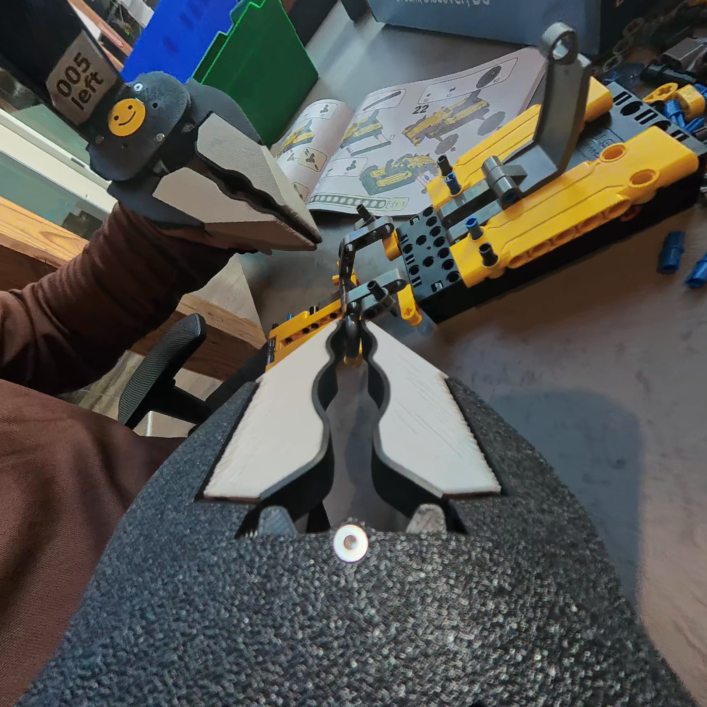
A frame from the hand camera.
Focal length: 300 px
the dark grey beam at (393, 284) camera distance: 140 mm
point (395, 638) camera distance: 41 mm
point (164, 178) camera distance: 175 mm
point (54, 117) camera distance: 4114 mm
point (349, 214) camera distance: 251 mm
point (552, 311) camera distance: 128 mm
